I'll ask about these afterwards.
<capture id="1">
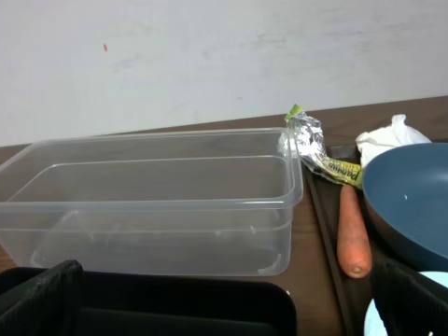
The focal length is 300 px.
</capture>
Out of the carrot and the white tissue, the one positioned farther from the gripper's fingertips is the white tissue.
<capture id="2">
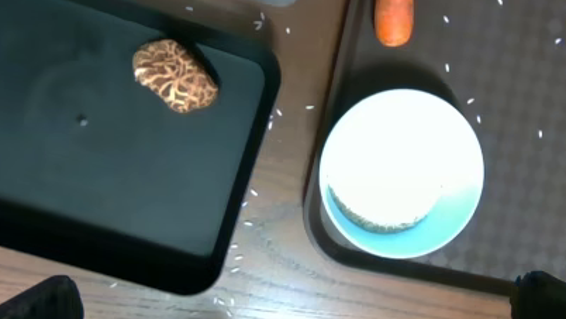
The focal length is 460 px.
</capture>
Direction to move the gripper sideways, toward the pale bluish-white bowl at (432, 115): right.
